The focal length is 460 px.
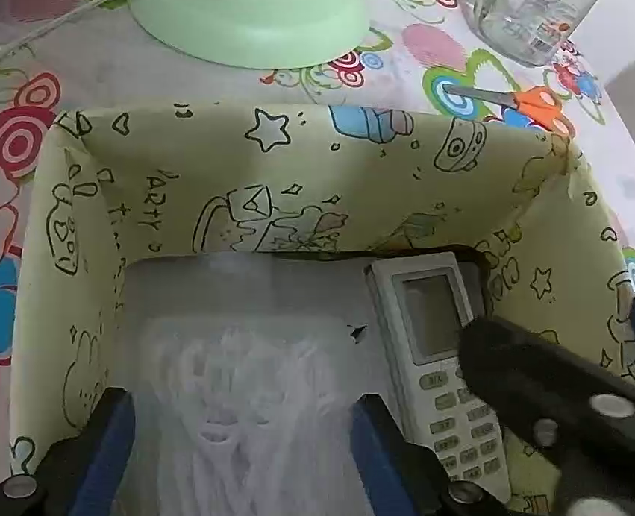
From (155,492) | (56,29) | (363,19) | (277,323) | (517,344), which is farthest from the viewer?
(363,19)

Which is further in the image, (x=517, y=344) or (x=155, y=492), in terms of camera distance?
(x=155, y=492)

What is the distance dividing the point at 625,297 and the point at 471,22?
30.1 centimetres

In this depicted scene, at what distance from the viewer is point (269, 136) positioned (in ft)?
0.428

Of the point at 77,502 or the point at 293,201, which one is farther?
the point at 293,201

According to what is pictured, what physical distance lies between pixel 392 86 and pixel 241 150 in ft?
0.630

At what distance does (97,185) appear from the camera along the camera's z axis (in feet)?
0.418

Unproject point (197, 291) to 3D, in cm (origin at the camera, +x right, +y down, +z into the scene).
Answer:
(-5.1, 1.5, 19.1)

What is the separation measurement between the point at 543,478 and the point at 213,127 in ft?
0.614

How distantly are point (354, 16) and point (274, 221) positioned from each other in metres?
0.207

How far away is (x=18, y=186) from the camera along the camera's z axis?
0.196 meters

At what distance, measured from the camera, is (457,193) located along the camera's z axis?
6.73 inches

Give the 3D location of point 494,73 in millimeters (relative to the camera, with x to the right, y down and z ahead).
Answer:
(148, -148, 331)

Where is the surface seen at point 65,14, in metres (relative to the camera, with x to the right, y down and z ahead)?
(-0.165, -0.173, 0.249)

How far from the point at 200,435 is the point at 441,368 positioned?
10.3cm

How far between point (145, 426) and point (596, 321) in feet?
0.588

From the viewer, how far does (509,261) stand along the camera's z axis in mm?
203

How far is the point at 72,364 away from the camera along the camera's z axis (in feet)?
0.339

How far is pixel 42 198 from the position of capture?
0.329ft

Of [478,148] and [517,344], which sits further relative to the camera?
[478,148]

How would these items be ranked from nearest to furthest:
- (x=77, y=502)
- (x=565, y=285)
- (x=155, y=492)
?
(x=77, y=502), (x=155, y=492), (x=565, y=285)

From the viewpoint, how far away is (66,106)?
22.1 centimetres

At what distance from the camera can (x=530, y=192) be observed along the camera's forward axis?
179mm
